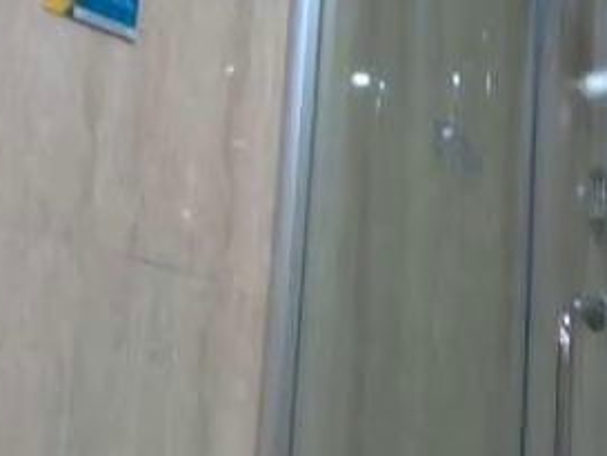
the point at x=147, y=312 depth estimate: 34.5 in
the point at x=1, y=401 z-depth: 30.2 in
the point at x=101, y=121 observed depth: 34.6 in
deeper of the point at x=279, y=21 and the point at x=45, y=283: the point at x=279, y=21
sensor-to-point at x=485, y=414 distance: 28.3 in
estimated 3D distance, the point at x=485, y=414 to the point at x=1, y=401: 20.3 in
measured depth of the point at x=61, y=432: 31.5 in
